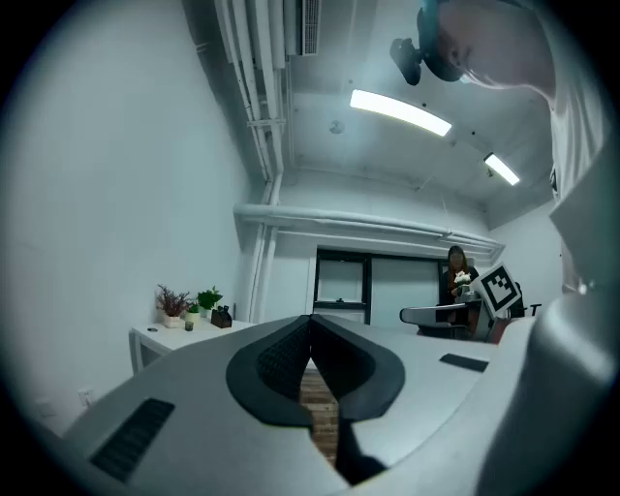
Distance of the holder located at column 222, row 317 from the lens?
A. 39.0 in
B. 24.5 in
A.
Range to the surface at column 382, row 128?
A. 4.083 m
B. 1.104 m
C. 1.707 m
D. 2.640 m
C.
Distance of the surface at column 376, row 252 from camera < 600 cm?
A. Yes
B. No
A.
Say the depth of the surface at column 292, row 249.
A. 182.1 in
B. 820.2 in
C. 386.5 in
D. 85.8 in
D.
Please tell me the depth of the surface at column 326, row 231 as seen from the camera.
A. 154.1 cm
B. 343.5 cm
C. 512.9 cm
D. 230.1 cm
D.
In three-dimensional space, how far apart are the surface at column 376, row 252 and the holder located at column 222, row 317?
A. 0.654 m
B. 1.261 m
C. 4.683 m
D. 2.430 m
D.
